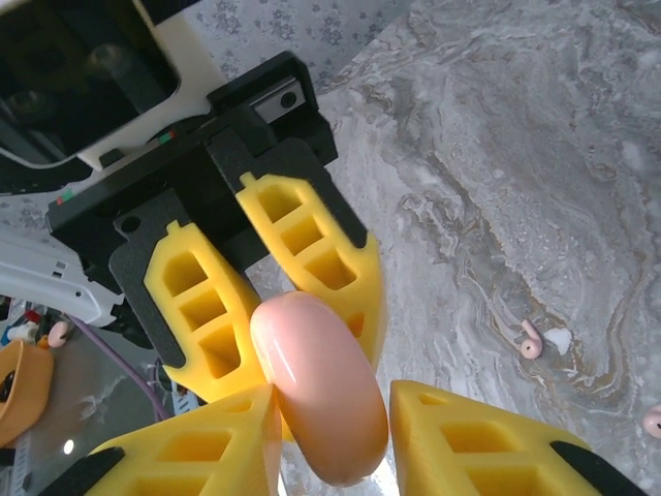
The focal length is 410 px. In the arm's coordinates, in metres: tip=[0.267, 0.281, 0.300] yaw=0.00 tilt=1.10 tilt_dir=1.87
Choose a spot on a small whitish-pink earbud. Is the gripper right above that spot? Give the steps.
Small whitish-pink earbud: pixel (531, 346)
Going straight down, the gripper lands at: (336, 400)
Gap right in the image ≈ 0.027 m
Gap up in the image ≈ 0.087 m
Image right, in the arm's axes = (cos(yaw), sin(yaw)) = (cos(0.00), sin(0.00)) = (1.000, 0.000)
Image up, in the arm's axes = (-sin(yaw), cos(yaw)) = (0.000, 1.000)
Move = gap right · image right + gap up · image up = 0.027 · (1.000, 0.000) + 0.087 · (0.000, 1.000) = (0.027, 0.087) m
Target = tip + move = (0.267, 0.281) + (0.027, 0.087) = (0.294, 0.368) m
Distance to move = √(0.027² + 0.087²) = 0.091 m
Lined up (within 0.02 m)? 0.091 ≥ 0.02, so no
